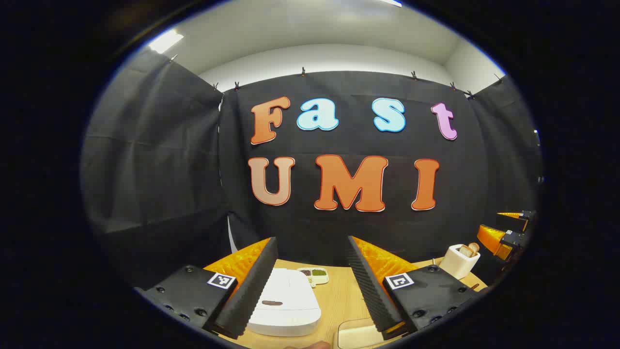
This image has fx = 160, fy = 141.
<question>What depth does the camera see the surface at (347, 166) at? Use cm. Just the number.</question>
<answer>75.0</answer>
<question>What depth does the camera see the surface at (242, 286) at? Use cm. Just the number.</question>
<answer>6.3</answer>
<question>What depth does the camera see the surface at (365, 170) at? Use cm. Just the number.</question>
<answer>71.8</answer>
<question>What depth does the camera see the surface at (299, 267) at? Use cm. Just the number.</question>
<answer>73.6</answer>
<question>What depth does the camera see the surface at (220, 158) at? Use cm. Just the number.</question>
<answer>102.3</answer>
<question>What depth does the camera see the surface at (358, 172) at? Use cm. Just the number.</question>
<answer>73.0</answer>
